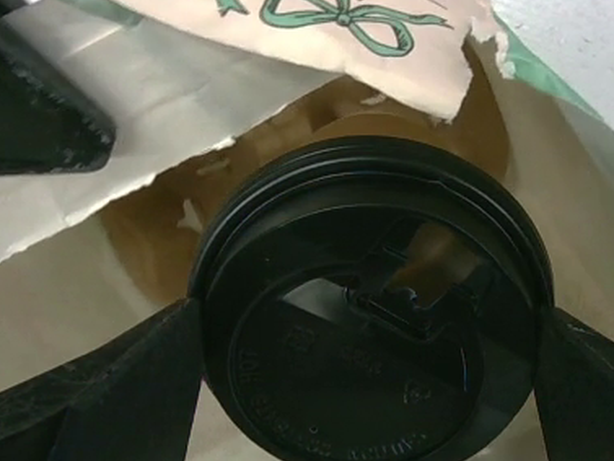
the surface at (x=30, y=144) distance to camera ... 12.5 cm.
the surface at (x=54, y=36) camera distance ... 11.7 cm.
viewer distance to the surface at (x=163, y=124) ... 13.6 cm.
